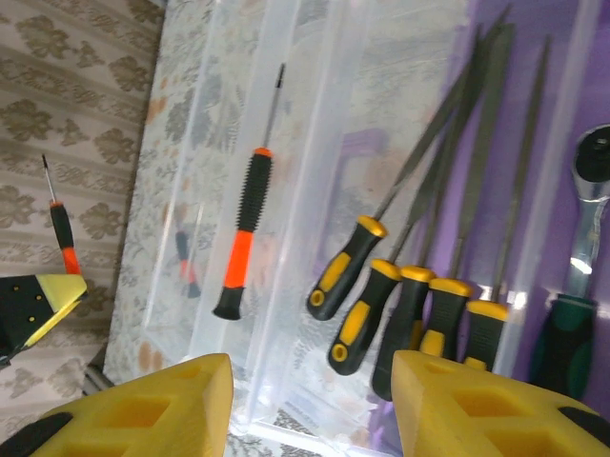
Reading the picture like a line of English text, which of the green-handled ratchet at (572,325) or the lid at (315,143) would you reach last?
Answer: The green-handled ratchet.
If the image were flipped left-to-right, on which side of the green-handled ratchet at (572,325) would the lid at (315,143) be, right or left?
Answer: Right.
